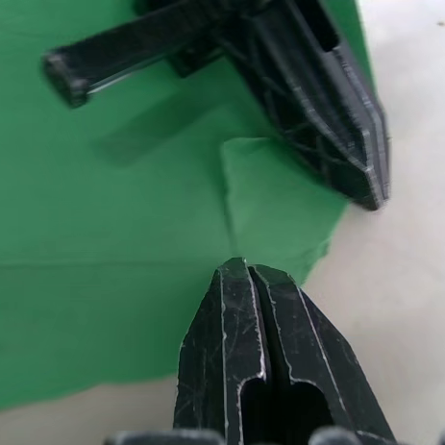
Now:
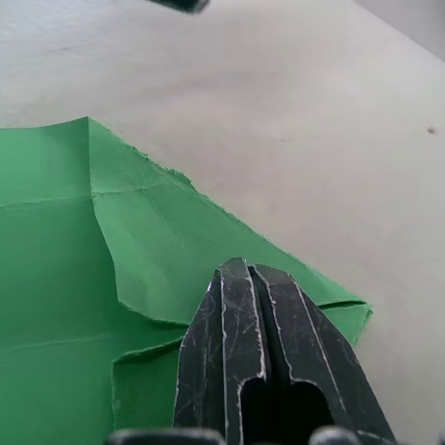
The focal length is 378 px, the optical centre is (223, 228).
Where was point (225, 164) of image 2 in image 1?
hidden
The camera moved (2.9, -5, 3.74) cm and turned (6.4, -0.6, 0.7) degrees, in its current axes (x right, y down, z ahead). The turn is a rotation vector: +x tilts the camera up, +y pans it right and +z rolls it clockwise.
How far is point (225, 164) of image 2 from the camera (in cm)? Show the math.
In image 1: hidden, so can't triangulate
Depth ≈ 14.3 cm
